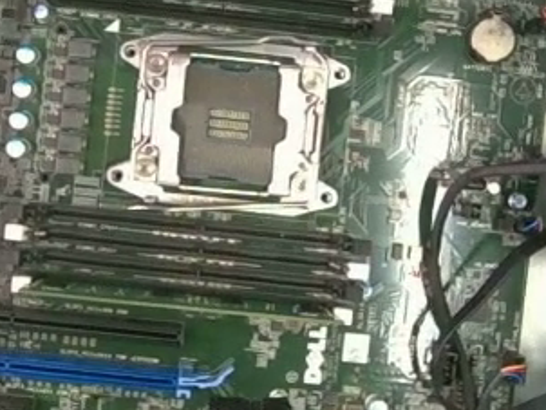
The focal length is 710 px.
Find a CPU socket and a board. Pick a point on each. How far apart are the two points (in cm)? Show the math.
CPU socket: at (228, 111), depth ≈ 31.9 cm
Board: at (422, 105), depth ≈ 32.3 cm
Gap in the image plane ≈ 8.8 cm
Depth gap = 32.3 - 31.9 = 0.4 cm
Straight-line distance = √(gap in the image plane² + depth gap²) = √(8.8² + 0.4²) = 8.8 cm
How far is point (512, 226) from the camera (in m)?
0.323
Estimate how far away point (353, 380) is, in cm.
32.3
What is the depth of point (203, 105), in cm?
31.8
